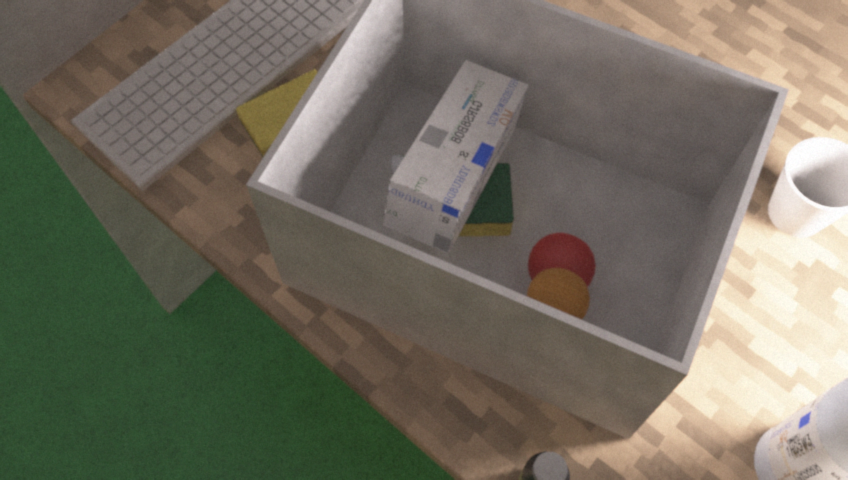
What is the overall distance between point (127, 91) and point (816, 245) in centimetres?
81.5

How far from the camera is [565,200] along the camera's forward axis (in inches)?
39.68

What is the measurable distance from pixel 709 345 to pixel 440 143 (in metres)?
0.36

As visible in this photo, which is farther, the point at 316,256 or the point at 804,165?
the point at 804,165

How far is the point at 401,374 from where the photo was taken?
92.2 centimetres

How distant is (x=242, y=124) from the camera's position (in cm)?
105.1

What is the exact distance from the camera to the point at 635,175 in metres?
1.02

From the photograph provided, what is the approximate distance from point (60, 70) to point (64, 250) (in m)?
0.78

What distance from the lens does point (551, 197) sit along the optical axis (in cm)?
101.0

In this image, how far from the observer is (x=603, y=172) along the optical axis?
40.31 inches

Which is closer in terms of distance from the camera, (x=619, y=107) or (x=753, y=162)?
(x=753, y=162)

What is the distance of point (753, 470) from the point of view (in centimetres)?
88.0

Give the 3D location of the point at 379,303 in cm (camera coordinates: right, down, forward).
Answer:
(-4.4, 6.3, 88.0)

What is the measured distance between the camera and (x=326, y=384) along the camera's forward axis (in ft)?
5.45

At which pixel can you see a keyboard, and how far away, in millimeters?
[206, 81], 1061 millimeters

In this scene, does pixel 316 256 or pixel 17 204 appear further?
pixel 17 204

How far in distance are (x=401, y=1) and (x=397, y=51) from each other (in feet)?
0.23

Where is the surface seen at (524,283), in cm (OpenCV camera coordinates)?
(10.9, 4.7, 96.4)
